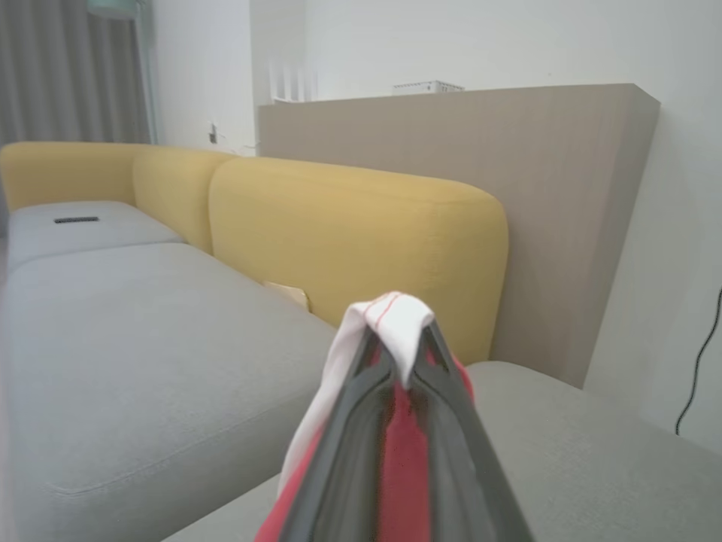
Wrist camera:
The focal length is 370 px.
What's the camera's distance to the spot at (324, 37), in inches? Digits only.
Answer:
66.5
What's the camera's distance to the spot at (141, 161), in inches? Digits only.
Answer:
87.0
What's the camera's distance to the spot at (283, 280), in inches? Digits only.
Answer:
43.6
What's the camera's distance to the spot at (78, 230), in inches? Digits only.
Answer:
58.9
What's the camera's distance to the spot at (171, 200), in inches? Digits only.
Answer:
71.5
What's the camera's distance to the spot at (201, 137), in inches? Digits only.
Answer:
90.8
